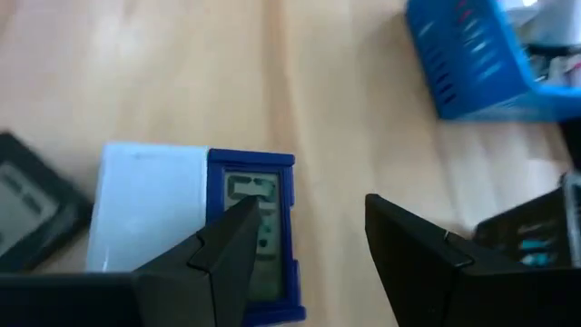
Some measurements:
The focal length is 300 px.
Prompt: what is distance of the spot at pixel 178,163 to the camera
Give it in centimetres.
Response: ~10.1 centimetres

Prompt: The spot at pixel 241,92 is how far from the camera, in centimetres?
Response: ~13.6 centimetres

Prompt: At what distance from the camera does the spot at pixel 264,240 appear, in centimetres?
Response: ~10.6 centimetres

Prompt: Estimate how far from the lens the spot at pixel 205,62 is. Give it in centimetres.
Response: ~13.4 centimetres

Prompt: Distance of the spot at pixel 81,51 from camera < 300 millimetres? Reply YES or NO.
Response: YES

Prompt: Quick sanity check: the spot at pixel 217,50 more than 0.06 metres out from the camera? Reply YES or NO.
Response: YES

